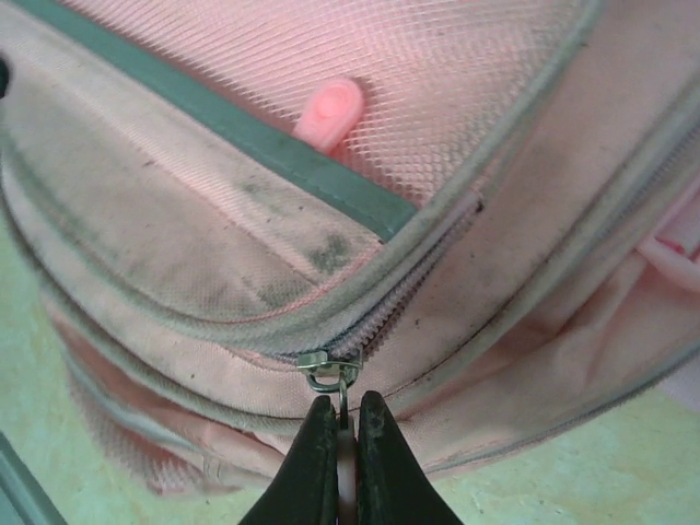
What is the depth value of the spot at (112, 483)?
around 10.8 in
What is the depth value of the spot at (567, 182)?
around 5.6 in
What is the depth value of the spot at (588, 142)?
around 5.5 in
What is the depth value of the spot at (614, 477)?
around 6.9 in
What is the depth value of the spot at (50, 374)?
around 12.4 in
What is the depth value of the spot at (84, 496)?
around 11.1 in
